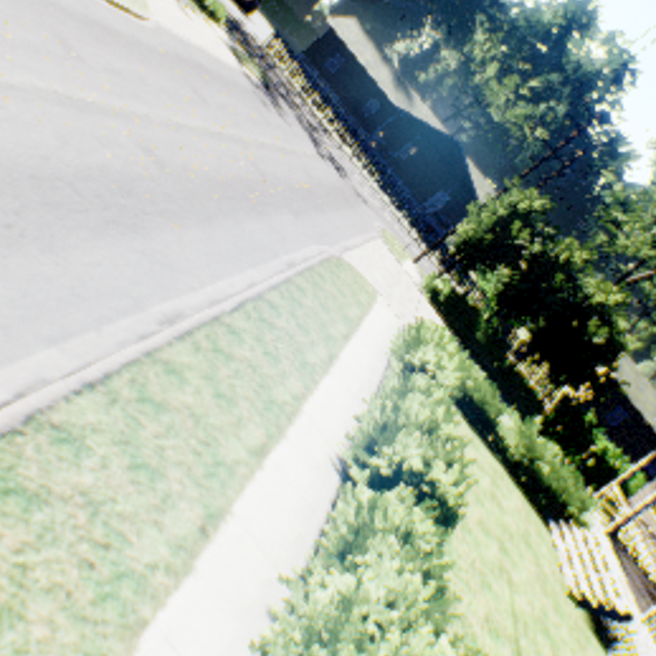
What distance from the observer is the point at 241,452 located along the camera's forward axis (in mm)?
10268

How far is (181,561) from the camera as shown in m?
7.80

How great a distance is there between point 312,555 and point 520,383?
1175 inches

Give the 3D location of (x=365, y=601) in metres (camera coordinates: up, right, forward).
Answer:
(-2.57, 0.41, 8.34)

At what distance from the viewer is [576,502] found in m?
25.1

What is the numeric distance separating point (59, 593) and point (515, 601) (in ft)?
40.0

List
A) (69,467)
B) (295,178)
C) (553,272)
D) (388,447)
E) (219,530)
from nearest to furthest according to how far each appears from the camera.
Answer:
(69,467) < (219,530) < (388,447) < (295,178) < (553,272)

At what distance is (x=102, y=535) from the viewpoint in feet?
23.3

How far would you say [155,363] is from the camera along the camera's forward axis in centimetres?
982

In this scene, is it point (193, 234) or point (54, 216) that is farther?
point (193, 234)

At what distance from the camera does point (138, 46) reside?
2050 centimetres

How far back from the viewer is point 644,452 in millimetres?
67076

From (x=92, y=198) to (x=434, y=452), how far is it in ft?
21.3

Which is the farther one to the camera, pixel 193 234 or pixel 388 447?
pixel 193 234

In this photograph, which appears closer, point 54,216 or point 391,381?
point 54,216

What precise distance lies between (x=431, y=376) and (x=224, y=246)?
666 centimetres

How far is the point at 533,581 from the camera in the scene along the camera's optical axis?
61.9 ft

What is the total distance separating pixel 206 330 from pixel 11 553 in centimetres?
588

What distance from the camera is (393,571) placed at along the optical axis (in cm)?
958

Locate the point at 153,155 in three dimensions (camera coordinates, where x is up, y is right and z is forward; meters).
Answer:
(3.38, -3.31, 15.43)

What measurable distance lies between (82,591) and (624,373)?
6671 centimetres

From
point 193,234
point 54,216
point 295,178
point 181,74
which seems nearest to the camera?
point 54,216

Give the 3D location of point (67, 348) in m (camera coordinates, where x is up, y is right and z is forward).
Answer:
(-0.13, -2.65, 8.66)
